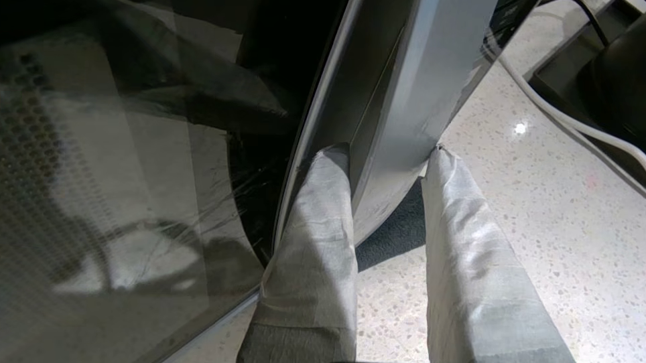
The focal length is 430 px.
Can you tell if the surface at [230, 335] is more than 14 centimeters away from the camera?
yep
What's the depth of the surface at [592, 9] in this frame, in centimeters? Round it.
Looks like 46 centimeters.
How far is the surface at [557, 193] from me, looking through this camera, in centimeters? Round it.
It's roughly 35 centimeters from the lens.
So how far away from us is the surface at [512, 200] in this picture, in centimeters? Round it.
The camera is 34 centimeters from the surface at [512, 200].
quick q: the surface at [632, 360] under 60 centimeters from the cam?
yep
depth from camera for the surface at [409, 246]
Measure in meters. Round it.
0.31 meters.
